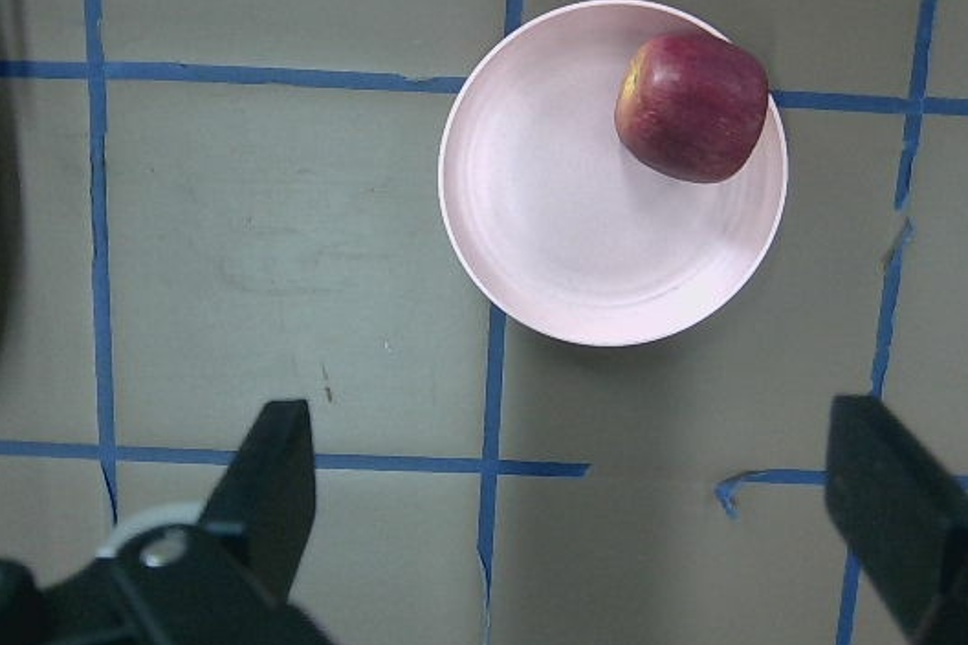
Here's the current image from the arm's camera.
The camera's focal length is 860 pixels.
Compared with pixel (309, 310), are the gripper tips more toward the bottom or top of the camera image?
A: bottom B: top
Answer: A
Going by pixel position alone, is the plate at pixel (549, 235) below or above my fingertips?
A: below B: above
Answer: B
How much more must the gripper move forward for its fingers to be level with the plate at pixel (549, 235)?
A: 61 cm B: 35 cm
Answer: B
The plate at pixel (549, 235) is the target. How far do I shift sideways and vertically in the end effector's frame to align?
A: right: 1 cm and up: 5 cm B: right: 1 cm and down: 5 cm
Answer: B
